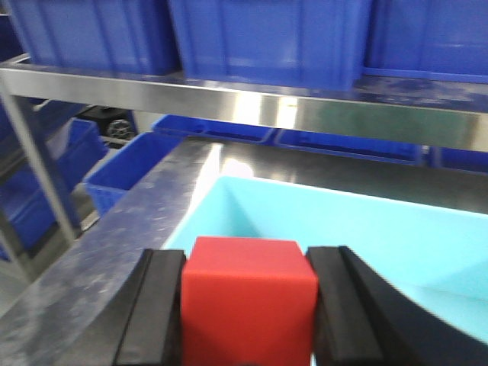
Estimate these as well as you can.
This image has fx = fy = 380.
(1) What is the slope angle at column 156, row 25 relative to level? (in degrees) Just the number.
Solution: 88
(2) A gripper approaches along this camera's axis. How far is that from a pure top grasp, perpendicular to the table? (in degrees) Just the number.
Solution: 55
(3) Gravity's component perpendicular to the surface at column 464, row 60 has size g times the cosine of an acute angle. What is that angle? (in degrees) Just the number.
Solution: 82
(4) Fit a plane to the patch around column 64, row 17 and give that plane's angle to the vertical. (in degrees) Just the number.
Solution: 3
